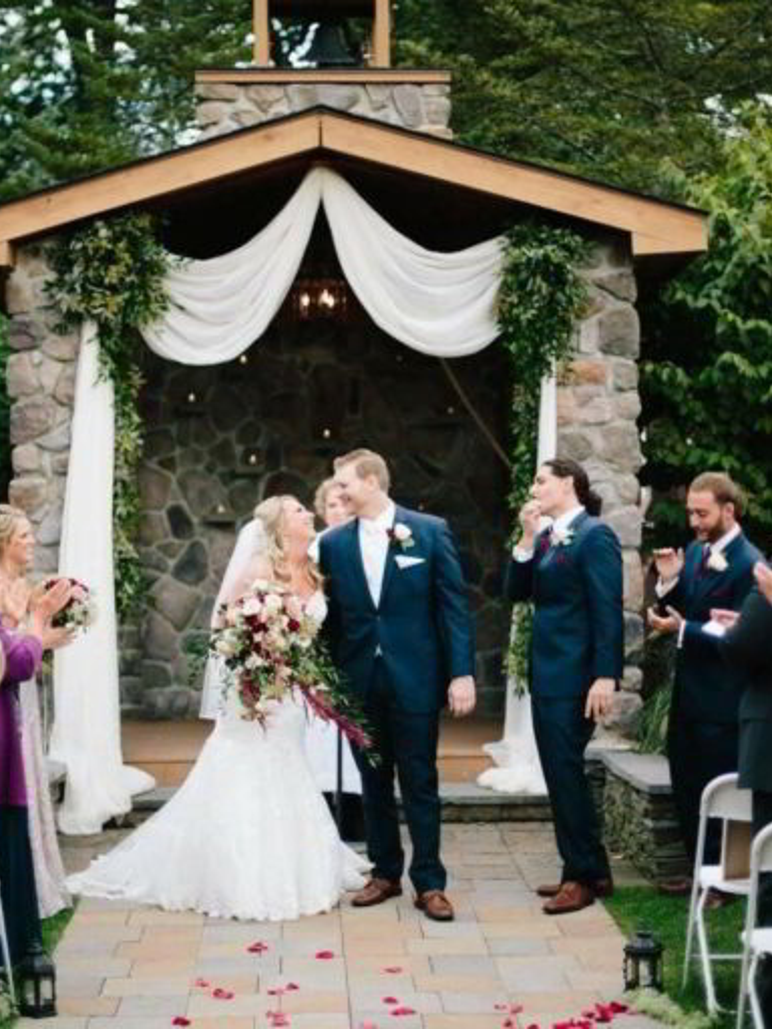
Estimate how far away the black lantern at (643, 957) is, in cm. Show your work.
Opposite edges: (643, 929), (643, 989)
Actual span ≈ 21.1 cm
Span in pixels = 989 - 929 = 60 px
Focal length ≈ 1690 px
Depth = focal length × actual span / span in pixels = 1690 × 21.1 / 60 = 594.3 cm
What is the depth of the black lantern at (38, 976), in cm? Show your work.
Opposite edges: (34, 944), (39, 1018)
Actual span ≈ 26.1 cm
Span in pixels = √((39 - 34)² + (1018 - 944)²) = 74 px
Depth = focal length × actual span / span in pixels = 1690 × 26.1 / 74 = 596.1 cm
